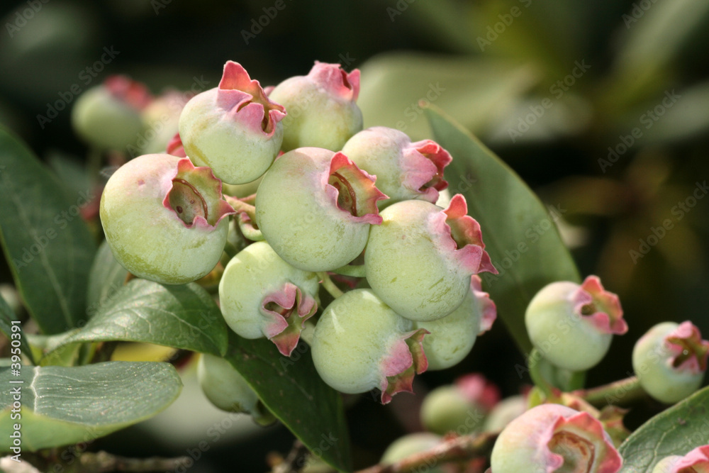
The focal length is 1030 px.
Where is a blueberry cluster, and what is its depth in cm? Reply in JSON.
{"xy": [310, 228], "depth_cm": 8.4}
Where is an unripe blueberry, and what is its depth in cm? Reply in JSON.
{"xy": [165, 218], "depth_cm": 8.4}
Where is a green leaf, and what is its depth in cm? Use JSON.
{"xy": [504, 225], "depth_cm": 11.4}
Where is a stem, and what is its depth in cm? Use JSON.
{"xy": [613, 392], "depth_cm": 10.9}
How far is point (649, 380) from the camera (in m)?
0.11
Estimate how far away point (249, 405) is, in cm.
10.2
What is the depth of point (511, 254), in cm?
11.5
